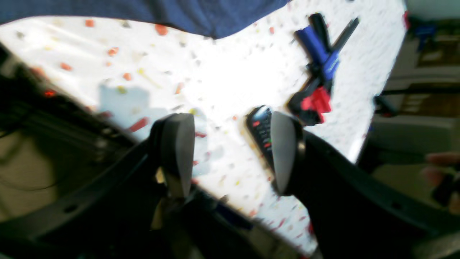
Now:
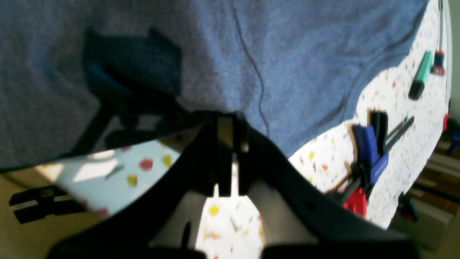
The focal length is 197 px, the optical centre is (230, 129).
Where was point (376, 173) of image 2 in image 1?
[330, 69]
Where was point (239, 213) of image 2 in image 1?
[214, 113]
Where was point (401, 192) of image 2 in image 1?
[375, 95]
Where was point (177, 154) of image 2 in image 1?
hidden
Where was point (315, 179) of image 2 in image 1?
[275, 83]
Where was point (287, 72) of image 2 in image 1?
out of view
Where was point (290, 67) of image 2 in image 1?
out of view
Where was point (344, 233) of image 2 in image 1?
on the gripper
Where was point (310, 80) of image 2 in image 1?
out of view
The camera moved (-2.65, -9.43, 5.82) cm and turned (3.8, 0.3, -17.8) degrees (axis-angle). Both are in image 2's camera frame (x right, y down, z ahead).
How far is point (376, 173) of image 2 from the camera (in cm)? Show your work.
In image 1: (330, 69)
Lens distortion: small
Without the rotation = (330, 69) rotated by (-3.8, -0.3, 17.8) degrees = (339, 115)
Disparity in y = 115 - 173 = -58 px
Pixels from centre = 115 - 129 = -14 px
Depth = (focal length * move down - pixels from centre * move ahead) / disparity = (197 * (-9.43) - (-14) * 5.82) / (-58) = (-1857.71 - (-81.48)) / (-58) = -1776.23 / (-58) = 30.6 cm
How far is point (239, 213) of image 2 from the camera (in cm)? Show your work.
In image 1: (214, 113)
Lens distortion: small
Without the rotation = (214, 113) rotated by (-3.8, -0.3, 17.8) degrees = (217, 122)
Disparity in y = 122 - 213 = -91 px
Pixels from centre = 122 - 129 = -7 px
Depth = (focal length * move down - pixels from centre * move ahead) / disparity = (197 * (-9.43) - (-7) * 5.82) / (-91) = (-1857.71 - (-40.74)) / (-91) = -1816.97 / (-91) = 20.0 cm
